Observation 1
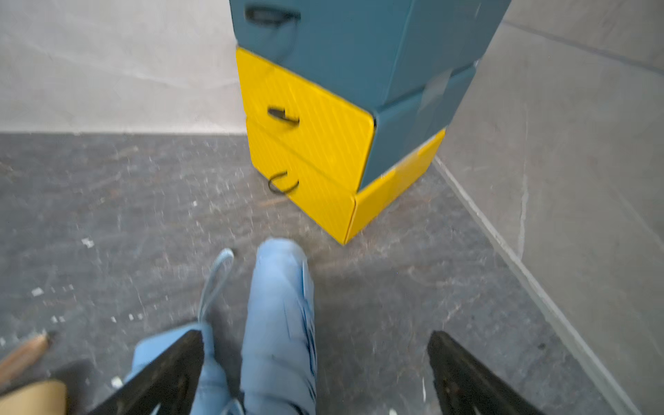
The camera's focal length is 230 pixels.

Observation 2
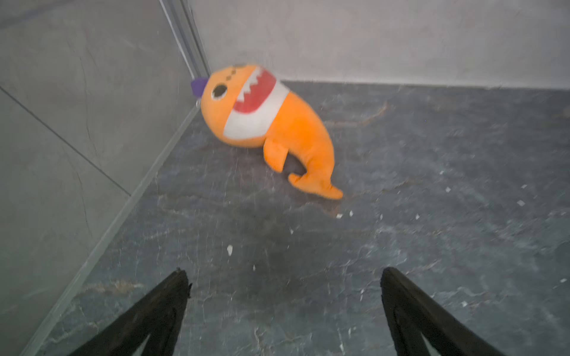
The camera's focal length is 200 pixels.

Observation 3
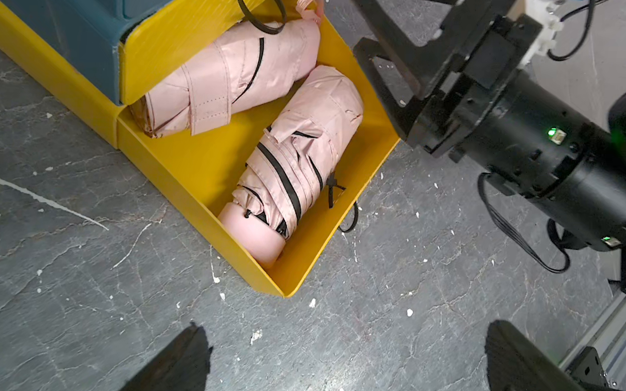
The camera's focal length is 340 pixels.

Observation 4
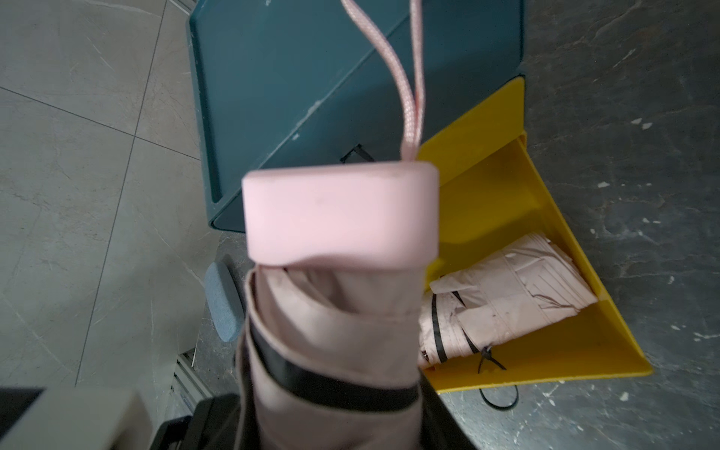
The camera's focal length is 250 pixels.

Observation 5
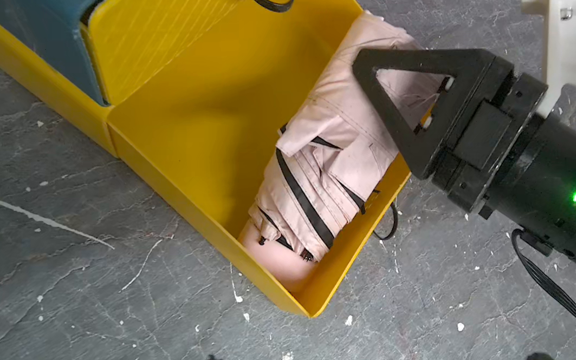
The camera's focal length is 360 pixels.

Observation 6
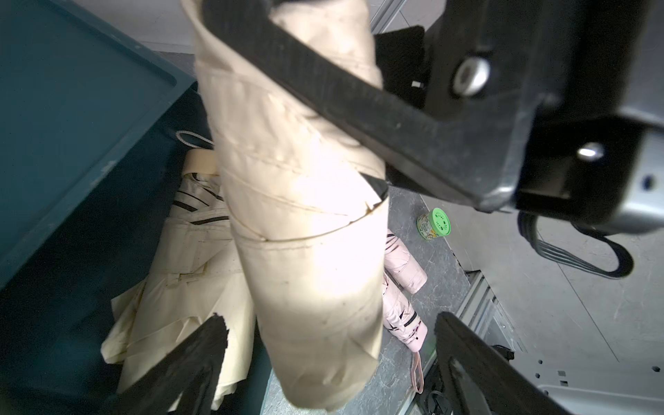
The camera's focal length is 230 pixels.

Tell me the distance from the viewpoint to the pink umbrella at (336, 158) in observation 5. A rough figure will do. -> 0.21 m.
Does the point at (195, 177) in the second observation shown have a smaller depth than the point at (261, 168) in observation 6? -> No.
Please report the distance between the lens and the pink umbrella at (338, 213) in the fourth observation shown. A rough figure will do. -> 0.06 m.
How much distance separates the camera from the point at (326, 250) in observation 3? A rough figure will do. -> 0.32 m.
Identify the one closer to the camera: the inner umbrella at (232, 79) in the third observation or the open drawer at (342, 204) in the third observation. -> The inner umbrella.
